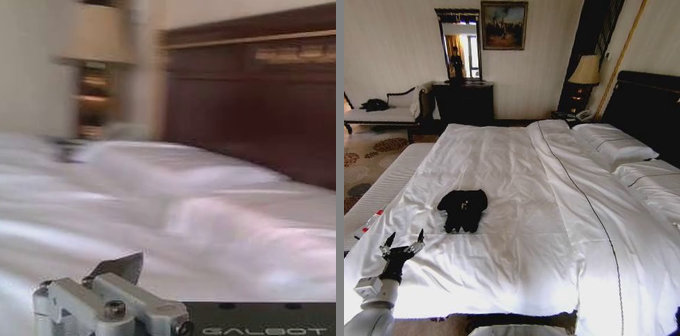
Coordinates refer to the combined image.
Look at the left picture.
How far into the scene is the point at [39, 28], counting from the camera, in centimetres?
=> 350.3
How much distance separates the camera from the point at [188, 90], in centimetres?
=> 195.7
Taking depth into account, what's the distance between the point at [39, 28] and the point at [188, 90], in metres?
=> 1.996
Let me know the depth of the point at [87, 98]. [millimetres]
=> 2462
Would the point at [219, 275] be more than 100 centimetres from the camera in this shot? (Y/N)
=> N.
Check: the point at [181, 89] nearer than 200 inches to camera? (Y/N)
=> Y.
